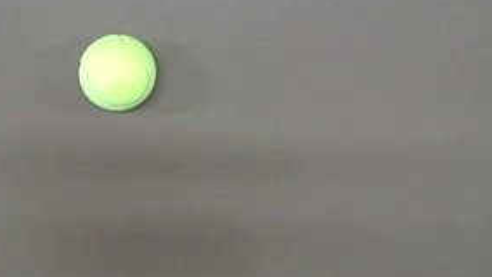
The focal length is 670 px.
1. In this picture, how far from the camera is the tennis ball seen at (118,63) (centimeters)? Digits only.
56.4
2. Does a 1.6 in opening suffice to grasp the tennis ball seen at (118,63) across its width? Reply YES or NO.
NO
